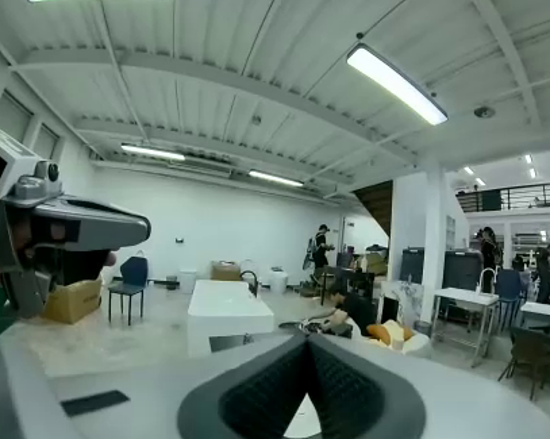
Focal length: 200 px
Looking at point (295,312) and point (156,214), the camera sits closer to point (295,312).
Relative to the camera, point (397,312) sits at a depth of 7.6 ft.
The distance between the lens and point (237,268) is 14.7 ft.
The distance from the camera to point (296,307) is 12.9 ft.
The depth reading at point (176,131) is 11.1 ft.
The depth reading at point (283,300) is 14.1 ft.
